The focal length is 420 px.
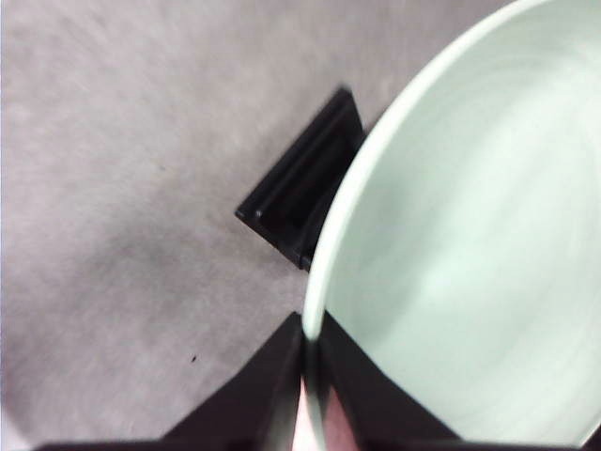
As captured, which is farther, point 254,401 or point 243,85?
point 243,85

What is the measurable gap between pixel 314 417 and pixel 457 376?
0.089m

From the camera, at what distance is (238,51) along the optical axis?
0.408m

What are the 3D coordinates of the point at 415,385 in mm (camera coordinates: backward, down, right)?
(-162, 62, 41)

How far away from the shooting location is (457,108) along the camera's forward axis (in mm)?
126

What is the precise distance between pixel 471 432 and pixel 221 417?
5.71 inches

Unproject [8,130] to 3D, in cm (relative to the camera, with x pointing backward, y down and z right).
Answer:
(-44.7, -9.9, -31.5)

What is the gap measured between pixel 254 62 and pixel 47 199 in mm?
240

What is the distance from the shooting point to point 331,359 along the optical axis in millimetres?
92

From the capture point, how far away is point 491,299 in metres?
0.171

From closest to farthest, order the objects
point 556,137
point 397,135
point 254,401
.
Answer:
1. point 254,401
2. point 397,135
3. point 556,137

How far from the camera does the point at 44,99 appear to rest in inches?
17.57

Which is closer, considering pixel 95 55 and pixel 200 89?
pixel 200 89

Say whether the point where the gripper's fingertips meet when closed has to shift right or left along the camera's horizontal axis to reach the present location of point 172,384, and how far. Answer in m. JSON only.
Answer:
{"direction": "left", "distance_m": 0.109}

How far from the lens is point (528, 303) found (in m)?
0.182

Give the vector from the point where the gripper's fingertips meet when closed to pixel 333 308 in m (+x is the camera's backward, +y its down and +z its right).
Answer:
(-0.006, -0.004, 0.007)

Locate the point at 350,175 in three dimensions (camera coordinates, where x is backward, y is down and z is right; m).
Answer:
(-0.097, -0.011, 0.010)

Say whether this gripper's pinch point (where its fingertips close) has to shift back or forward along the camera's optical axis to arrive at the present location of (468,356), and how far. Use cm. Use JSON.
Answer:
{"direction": "forward", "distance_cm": 5.0}

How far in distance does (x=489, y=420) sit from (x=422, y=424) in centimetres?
13.6

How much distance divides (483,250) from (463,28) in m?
0.274

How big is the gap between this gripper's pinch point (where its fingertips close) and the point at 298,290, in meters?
0.214

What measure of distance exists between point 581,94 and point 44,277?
427mm

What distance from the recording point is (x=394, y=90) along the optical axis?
1.187 ft

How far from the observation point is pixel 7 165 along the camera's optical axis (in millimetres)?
435

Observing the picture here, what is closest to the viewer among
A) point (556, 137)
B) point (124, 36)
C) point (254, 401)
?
point (254, 401)

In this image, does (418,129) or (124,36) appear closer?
(418,129)

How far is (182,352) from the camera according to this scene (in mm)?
345
